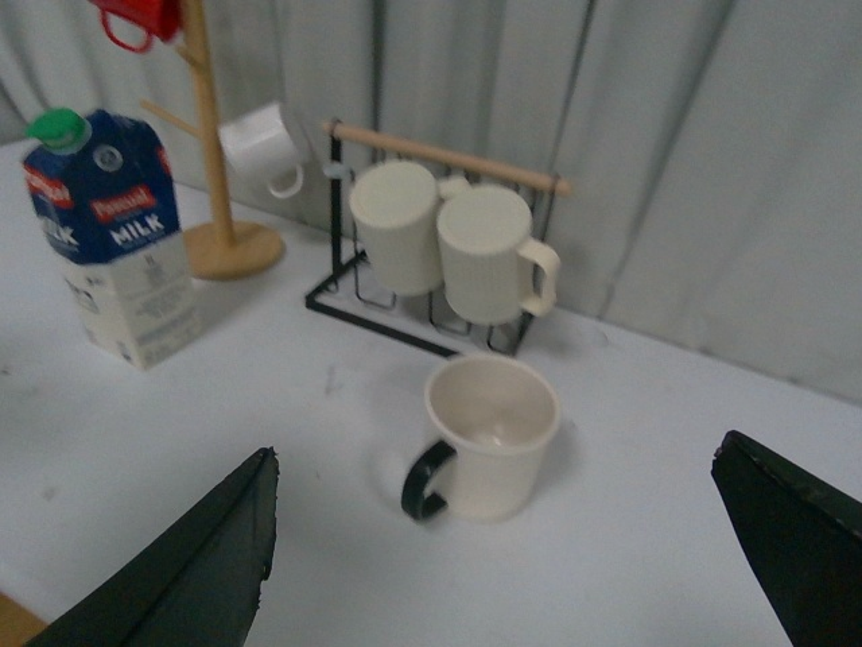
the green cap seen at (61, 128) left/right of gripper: Left.
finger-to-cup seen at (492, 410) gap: 33.4 centimeters.
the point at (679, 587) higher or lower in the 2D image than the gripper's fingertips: Lower.
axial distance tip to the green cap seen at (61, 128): 29.7 centimeters.
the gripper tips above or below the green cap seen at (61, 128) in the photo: Below.
